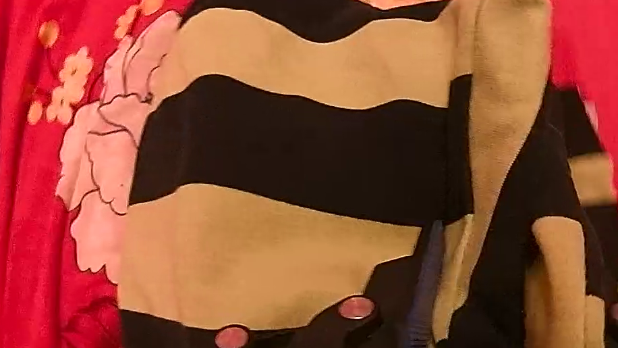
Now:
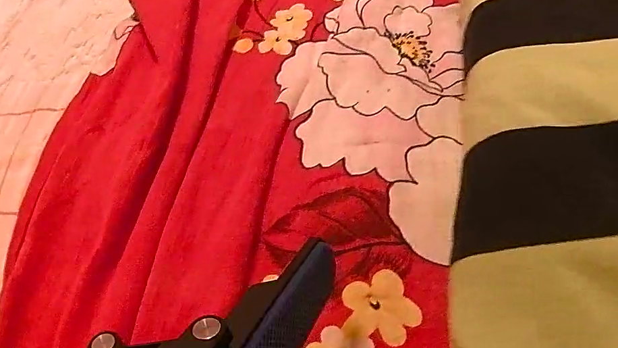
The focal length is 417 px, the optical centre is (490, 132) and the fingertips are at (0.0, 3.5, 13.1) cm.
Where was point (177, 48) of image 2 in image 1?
out of view
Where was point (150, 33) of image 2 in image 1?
out of view
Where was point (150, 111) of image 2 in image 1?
out of view
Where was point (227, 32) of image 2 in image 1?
[20, 98]
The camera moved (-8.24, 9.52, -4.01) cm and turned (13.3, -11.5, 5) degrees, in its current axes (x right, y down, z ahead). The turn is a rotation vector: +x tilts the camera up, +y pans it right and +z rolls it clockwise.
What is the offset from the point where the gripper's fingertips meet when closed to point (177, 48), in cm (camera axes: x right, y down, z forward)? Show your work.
In image 1: out of view, so can't triangulate
Estimated depth ≈ 18.3 cm
Right of the camera ≈ -17.7 cm
Down from the camera ≈ -4.7 cm
Offset = (right, down, depth) − fingertips = (-17.7, -4.7, 18.3) − (0.0, 3.5, 13.1) = (-17.7, -8.2, 5.2) cm
Between the fingers? no
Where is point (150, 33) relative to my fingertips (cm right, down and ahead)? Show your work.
In image 1: out of view, so can't triangulate
Estimated depth ≈ 18.3 cm
Right of the camera ≈ -20.5 cm
Down from the camera ≈ -6.0 cm
Offset = (right, down, depth) − fingertips = (-20.5, -6.0, 18.3) − (0.0, 3.5, 13.1) = (-20.5, -9.5, 5.2) cm
Between the fingers? no
